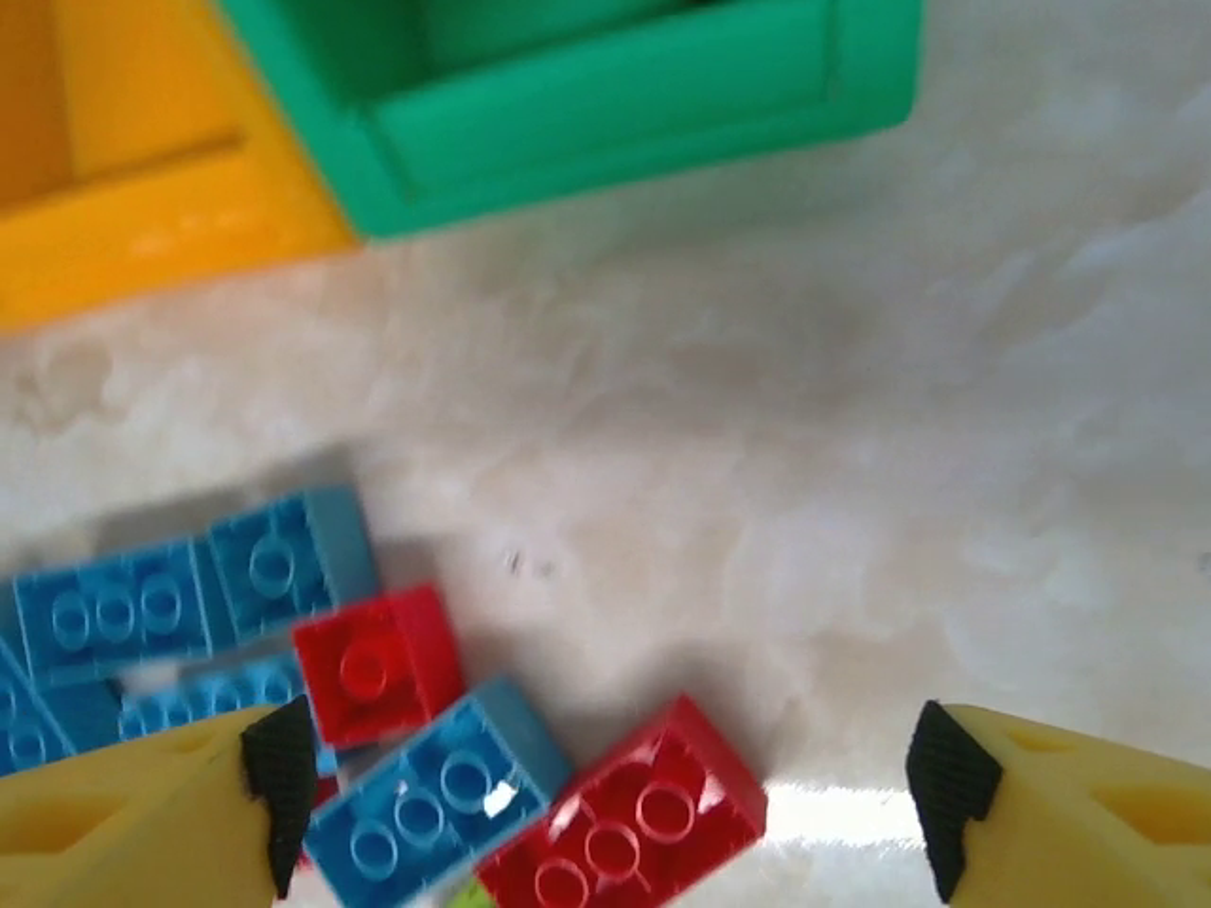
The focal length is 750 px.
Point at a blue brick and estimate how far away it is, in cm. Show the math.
Location: (434, 785)
Edges: (396, 751), (478, 862)
Apparent size = √((478 - 396)² + (862 - 751)²) = 138 px
True size ≈ 3.2 cm
Distance from the camera = focal length × true size / apparent size = 750 × 3.2 / 138 = 17.4 cm
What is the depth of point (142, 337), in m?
0.224
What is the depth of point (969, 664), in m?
0.168
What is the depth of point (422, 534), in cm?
20.1
